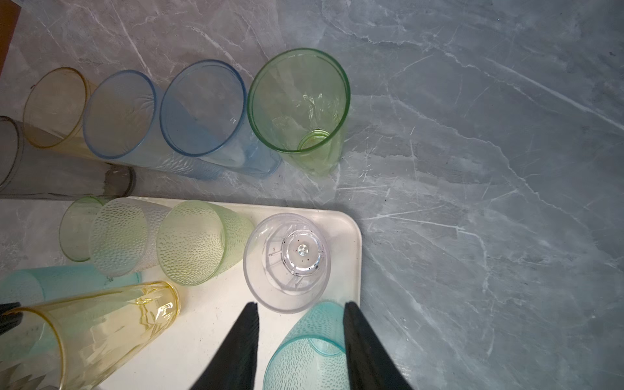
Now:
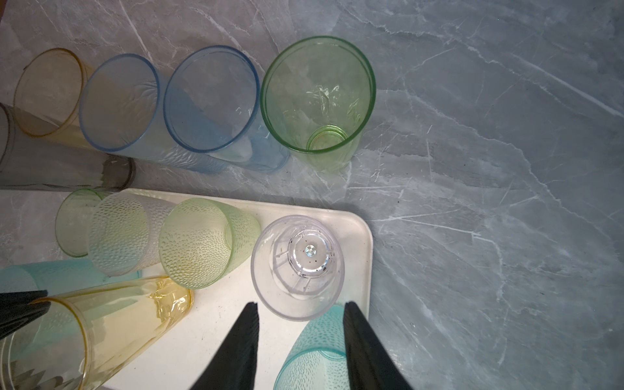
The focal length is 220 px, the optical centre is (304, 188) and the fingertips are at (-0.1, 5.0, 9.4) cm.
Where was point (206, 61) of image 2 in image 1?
[198, 74]
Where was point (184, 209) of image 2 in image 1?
[180, 211]
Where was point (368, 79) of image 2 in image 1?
[344, 86]
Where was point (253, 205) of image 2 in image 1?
[248, 208]
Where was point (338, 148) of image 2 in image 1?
[319, 147]
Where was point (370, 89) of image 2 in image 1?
[346, 94]
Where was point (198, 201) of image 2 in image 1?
[194, 204]
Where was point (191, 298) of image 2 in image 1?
[178, 304]
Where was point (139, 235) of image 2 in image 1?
[139, 240]
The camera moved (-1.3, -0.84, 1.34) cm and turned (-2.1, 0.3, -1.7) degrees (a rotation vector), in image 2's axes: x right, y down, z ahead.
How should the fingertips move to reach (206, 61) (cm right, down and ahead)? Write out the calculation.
Same point in image 1: (198, 74)
Lens distortion: small
Without the rotation = (198, 74) rotated by (2.1, -0.3, 1.7) degrees = (198, 60)
Parallax in x = 198 - 206 = -8 px, too small to triangulate
Depth by eye ~ 18.4 cm
Right of the camera ~ -8.2 cm
Down from the camera ~ -10.0 cm
Offset = (right, down, depth) - fingertips = (-8.2, -10.0, 18.4) - (-0.1, 5.0, 9.4) = (-8.1, -15.0, 9.0) cm
Between the fingers? no
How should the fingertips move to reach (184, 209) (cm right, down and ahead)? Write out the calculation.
Same point in image 1: (180, 211)
Lens distortion: small
Without the rotation = (180, 211) rotated by (2.1, -0.3, 1.7) degrees = (178, 199)
Parallax in y = 199 - 209 = -10 px
Pixels from centre = 199 - 188 = 11 px
Depth = (focal length * move down - pixels from centre * move ahead) / parallax = (220 * (-0.84) - 11 * 1.34) / (-10) = (-184.8 - 14.74) / (-10) = -199.54 / (-10) = 20.0 cm
Right of the camera = (x - centre x) * depth / focal length = (184 - 304) * 20.0 / 220 = -10.9 cm
Down from the camera = (y - centre y) * depth / focal length = (209 - 188) * 20.0 / 220 = 1.9 cm
Offset = (right, down, depth) - fingertips = (-10.9, 1.9, 20.0) - (-0.1, 5.0, 9.4) = (-10.8, -3.1, 10.6) cm
Between the fingers? no
